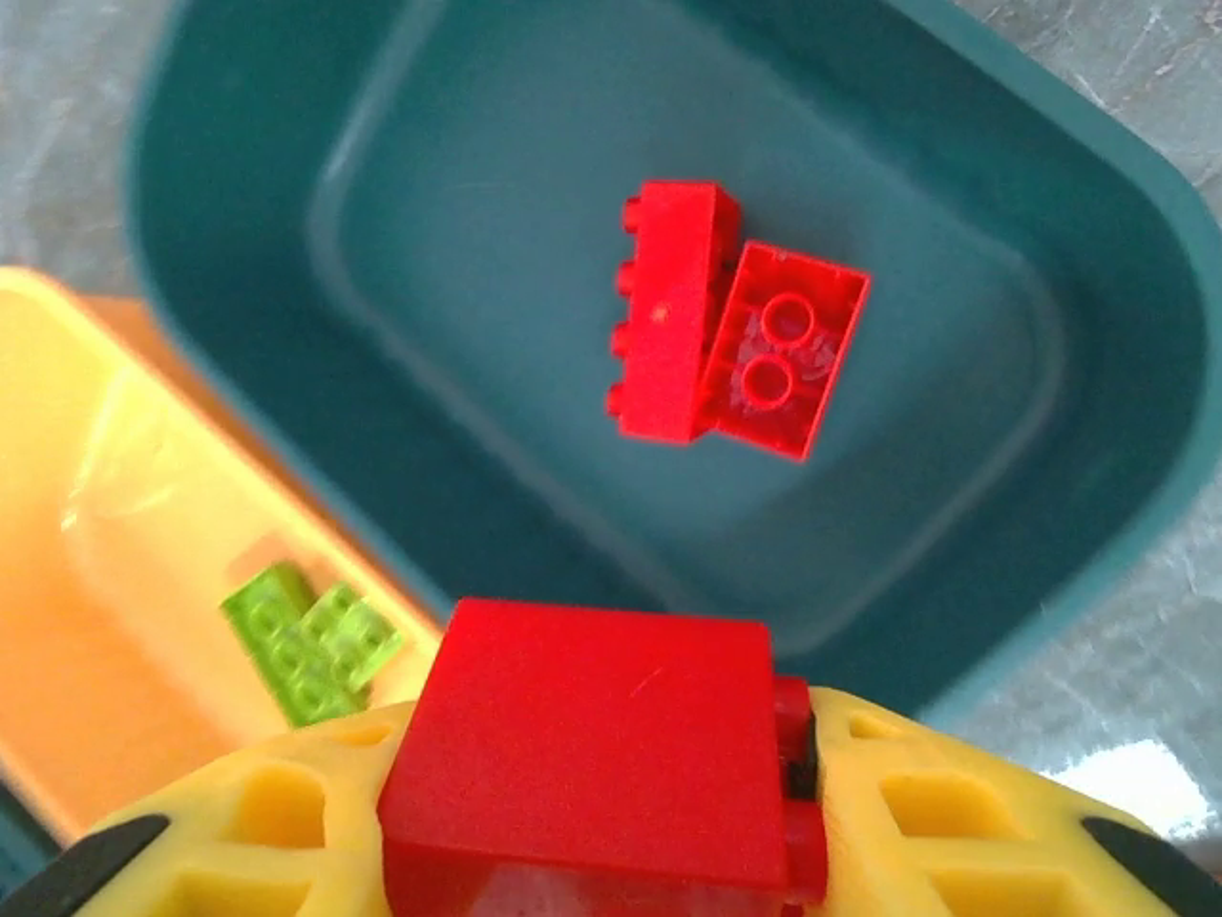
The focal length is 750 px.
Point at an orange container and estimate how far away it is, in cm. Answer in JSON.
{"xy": [142, 505], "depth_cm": 30.3}
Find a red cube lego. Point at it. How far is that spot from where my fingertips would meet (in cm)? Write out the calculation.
Where the fingertips would meet: at (621, 733), depth ≈ 9.3 cm
Red cube lego: at (592, 765), depth ≈ 6.3 cm
Forward = object depth − fingertip depth = 6.3 − 9.3 = -3.0 cm
Right of the fingertips ≈ -0.3 cm
Down from the fingertips ≈ -0.9 cm
Distance = √(forward² + right² + down²) = √((-3.0)² + (-0.3)² + (-0.9)²) = 3.1 cm
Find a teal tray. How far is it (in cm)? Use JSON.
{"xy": [379, 195], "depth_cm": 24.2}
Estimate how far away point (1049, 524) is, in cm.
15.9
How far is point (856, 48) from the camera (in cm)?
15.6
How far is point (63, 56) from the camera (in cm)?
28.4
